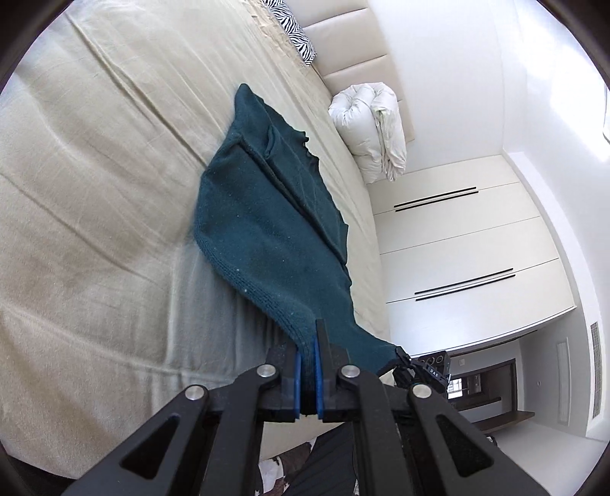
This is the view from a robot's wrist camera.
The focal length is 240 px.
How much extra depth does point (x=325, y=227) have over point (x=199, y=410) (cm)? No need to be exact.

approximately 45 cm

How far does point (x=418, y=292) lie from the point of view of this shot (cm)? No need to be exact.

approximately 190 cm

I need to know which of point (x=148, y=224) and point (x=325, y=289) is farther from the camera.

point (x=325, y=289)

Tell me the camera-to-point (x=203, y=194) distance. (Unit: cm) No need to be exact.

approximately 21 cm

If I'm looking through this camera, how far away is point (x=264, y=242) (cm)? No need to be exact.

approximately 31 cm

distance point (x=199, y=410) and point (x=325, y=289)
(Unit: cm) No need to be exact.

approximately 40 cm

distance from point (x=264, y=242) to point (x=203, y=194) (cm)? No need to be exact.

approximately 11 cm

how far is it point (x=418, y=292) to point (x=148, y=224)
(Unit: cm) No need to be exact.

approximately 210 cm

